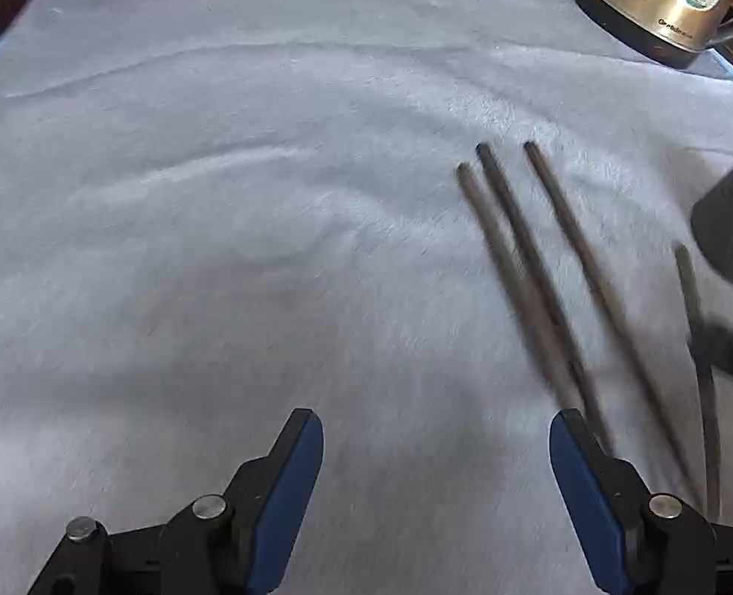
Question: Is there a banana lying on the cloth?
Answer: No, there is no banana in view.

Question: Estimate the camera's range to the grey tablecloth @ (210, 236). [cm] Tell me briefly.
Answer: Maybe 18.7 centimetres.

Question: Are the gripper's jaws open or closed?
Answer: Open

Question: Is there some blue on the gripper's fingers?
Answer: Yes, the inner faces of the fingers are blue.

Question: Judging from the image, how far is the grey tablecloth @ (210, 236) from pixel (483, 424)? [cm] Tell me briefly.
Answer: roughly 13.5 centimetres

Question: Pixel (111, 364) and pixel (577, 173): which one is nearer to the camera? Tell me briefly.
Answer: Pixel (111, 364), it seems.

